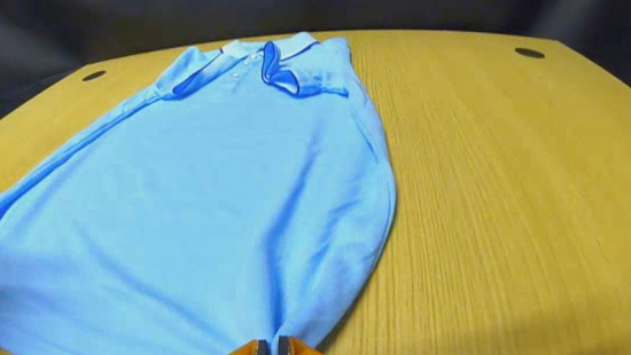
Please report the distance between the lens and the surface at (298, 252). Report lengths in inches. 8.7
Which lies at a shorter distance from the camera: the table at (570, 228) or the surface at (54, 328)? surface at (54, 328)
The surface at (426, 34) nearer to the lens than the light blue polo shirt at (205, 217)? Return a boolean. False
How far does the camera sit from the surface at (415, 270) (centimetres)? 20.4
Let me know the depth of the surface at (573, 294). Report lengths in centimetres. 17.0
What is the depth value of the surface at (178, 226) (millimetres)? 250
